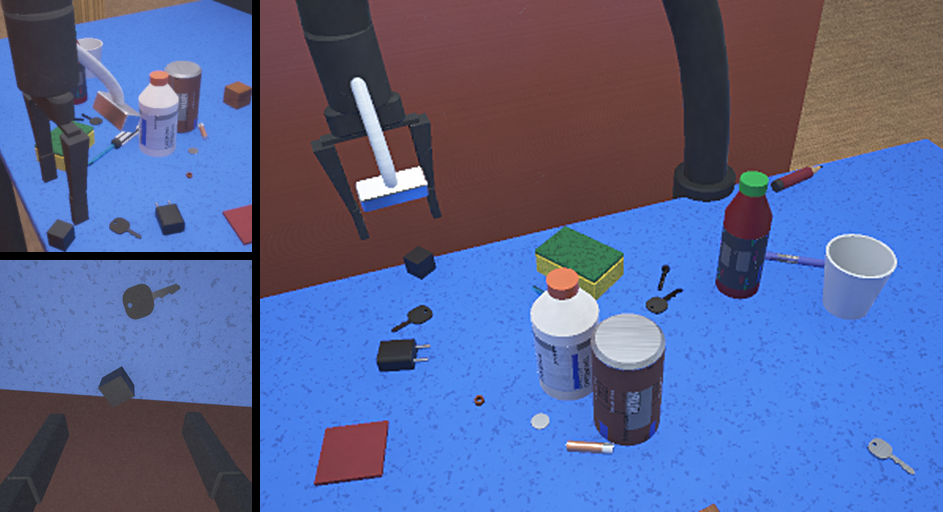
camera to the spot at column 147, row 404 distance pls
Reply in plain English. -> About 808 millimeters from the camera.
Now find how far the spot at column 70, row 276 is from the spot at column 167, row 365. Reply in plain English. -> They're about 120 millimeters apart.
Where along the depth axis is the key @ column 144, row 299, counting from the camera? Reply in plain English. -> Close to 148 millimeters.
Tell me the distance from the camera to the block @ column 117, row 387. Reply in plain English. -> I'd say 161 millimeters.
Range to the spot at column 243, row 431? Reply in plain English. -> It's 675 millimeters away.
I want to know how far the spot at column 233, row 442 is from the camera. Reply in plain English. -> Approximately 614 millimeters.
